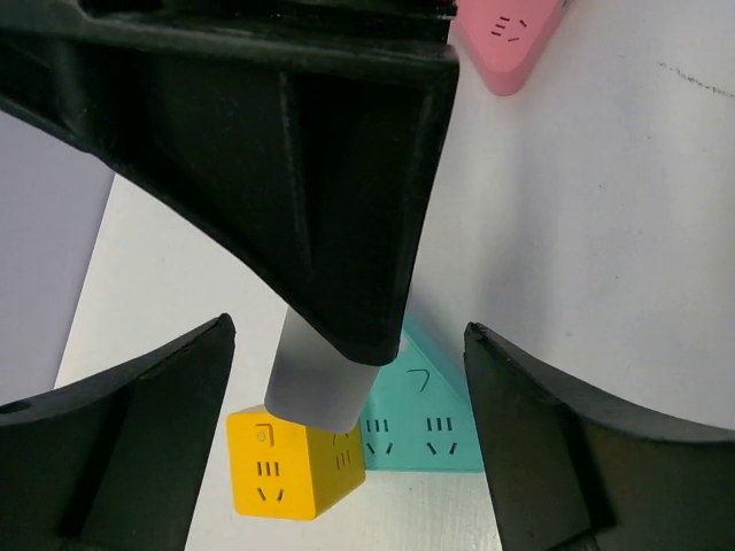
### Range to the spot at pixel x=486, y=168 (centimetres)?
approximately 33.8 centimetres

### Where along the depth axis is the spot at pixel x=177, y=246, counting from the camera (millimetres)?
approximately 490 millimetres

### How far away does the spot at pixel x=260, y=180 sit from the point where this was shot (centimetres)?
approximately 8.8 centimetres

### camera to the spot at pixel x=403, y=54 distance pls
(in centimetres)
approximately 6.1 centimetres

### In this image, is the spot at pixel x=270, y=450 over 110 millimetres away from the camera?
yes

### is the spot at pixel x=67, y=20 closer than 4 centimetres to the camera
no

